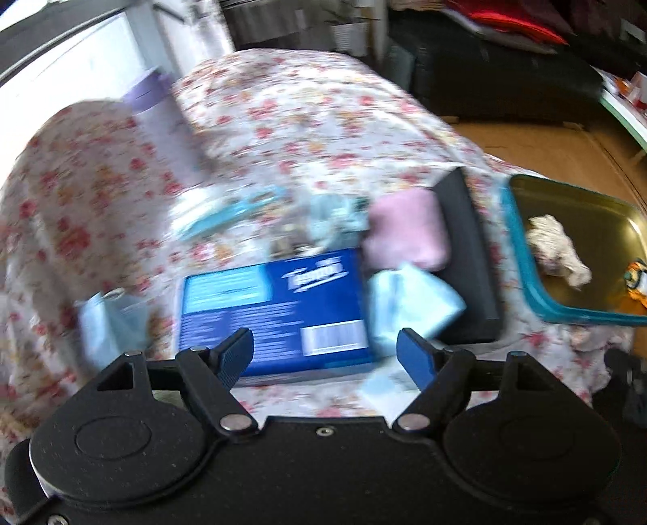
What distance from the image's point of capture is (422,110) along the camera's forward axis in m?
0.430

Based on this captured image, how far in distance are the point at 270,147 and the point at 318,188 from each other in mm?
124

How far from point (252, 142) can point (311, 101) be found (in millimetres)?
135

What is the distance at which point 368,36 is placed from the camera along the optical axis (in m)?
0.938

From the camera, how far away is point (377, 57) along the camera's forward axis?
3.299ft

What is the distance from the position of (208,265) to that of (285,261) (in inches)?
5.08

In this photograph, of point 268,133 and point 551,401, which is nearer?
point 551,401

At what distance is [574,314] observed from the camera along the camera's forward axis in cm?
21.3

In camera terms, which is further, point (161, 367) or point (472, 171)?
point (472, 171)

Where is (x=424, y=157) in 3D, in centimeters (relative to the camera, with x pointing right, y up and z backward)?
(13.0, 14.0, -36.9)

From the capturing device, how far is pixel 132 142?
0.382 metres

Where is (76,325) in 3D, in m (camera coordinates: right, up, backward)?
(-0.252, -0.063, -0.222)

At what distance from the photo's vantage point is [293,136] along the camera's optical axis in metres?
0.421

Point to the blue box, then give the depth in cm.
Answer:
(275, 303), 21.9 cm

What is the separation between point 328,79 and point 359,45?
591 mm

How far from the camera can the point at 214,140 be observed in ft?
1.415

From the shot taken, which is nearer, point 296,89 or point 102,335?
point 102,335

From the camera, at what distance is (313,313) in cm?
21.1
